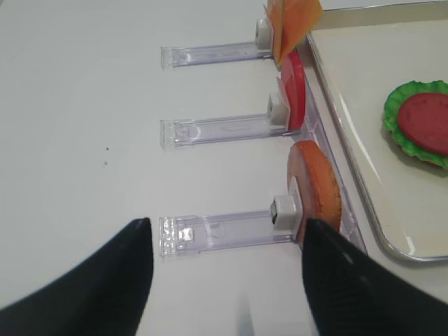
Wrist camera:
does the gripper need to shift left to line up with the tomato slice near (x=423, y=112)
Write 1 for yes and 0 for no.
0

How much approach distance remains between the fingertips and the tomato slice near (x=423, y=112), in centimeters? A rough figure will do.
26 cm

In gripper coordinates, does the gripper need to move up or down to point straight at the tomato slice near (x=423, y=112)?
down

